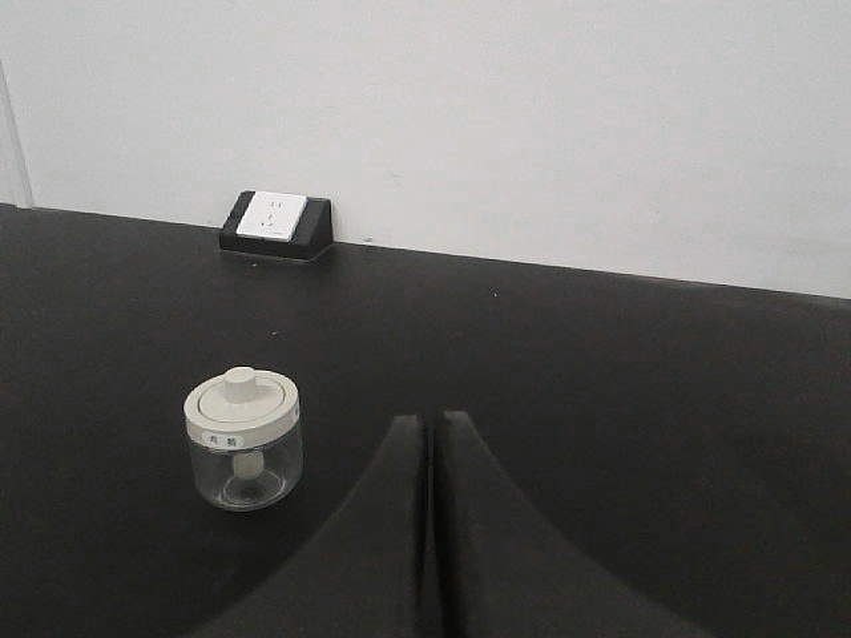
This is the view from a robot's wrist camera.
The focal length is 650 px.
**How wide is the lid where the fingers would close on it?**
approx. 3.1 in

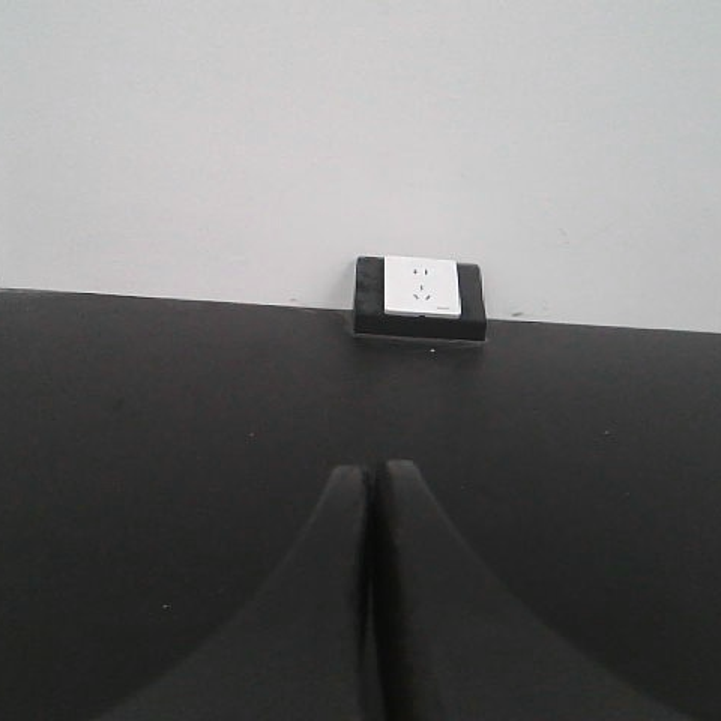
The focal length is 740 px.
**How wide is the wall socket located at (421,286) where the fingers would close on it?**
approx. 3.3 in

